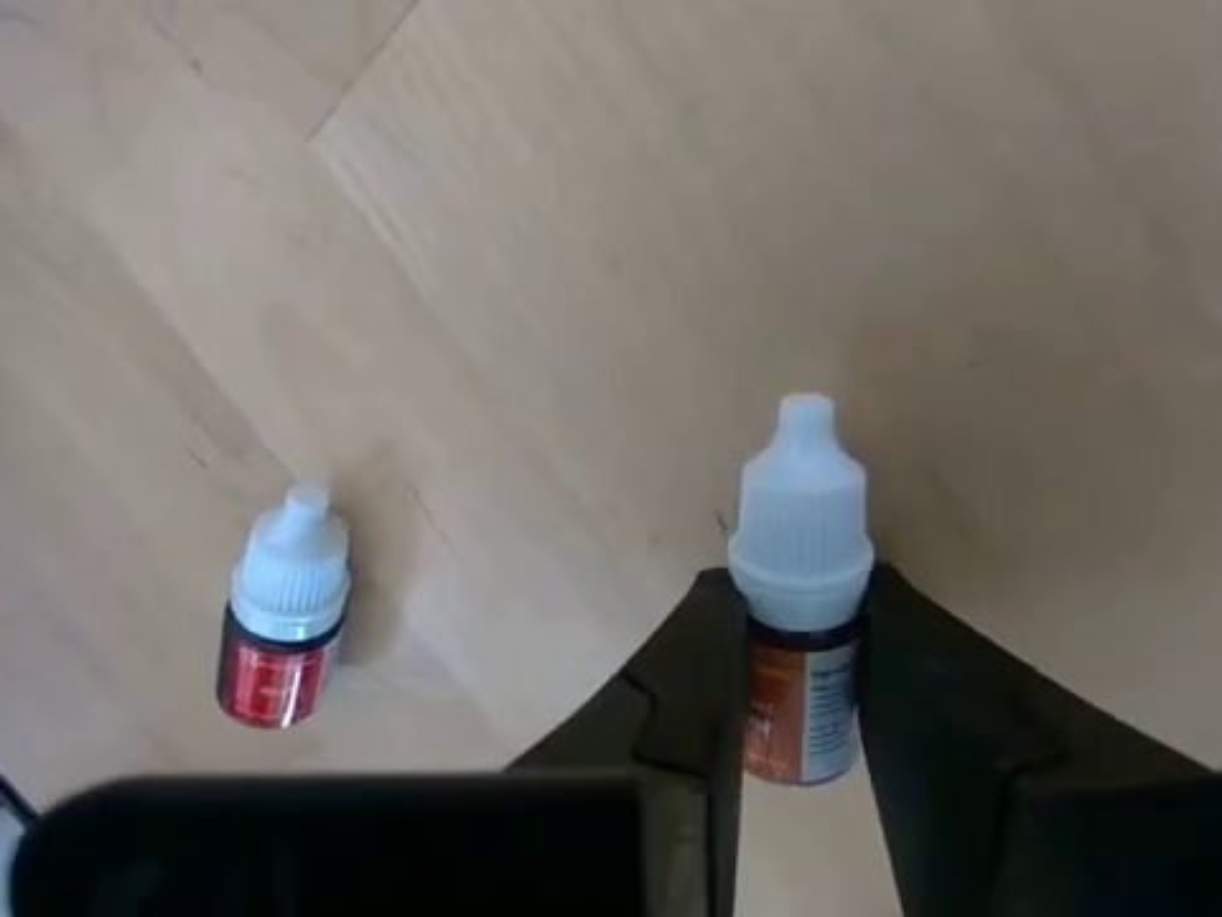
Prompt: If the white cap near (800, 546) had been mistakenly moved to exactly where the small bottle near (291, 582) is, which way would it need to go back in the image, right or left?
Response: Right.

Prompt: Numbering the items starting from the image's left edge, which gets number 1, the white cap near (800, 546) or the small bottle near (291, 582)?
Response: The small bottle.

